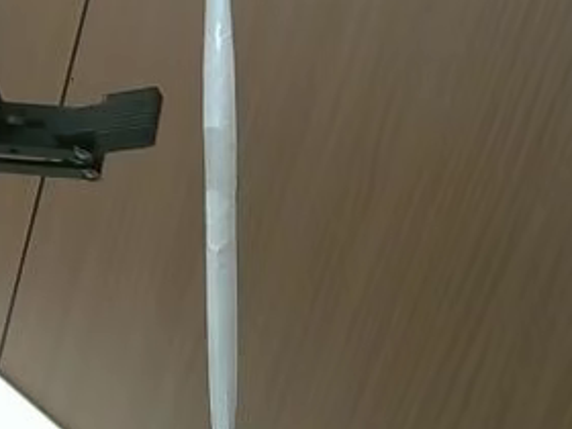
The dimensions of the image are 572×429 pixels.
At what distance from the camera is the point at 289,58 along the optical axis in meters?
0.583

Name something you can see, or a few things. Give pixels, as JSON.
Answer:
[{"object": "straw", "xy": [221, 193]}]

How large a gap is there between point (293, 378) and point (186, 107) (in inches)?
9.04

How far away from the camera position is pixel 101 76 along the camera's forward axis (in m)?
0.702

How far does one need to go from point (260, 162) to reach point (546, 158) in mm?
202

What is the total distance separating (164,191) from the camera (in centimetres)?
64.7

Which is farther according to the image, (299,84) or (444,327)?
(299,84)

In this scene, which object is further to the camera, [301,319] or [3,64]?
[3,64]

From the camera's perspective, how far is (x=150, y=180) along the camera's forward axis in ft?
2.158

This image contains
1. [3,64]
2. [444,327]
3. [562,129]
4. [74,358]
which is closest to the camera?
[562,129]

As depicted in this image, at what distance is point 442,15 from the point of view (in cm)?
51.5

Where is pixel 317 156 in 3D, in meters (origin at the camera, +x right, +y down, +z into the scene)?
(0.020, -0.039, 0.563)

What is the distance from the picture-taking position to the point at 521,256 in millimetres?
477

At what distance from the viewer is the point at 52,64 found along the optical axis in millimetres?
745

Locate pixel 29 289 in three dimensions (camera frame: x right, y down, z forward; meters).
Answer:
(-0.248, 0.072, 0.750)

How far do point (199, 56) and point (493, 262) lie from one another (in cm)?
28.2

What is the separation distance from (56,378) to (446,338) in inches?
15.22

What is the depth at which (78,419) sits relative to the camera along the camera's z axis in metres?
0.695
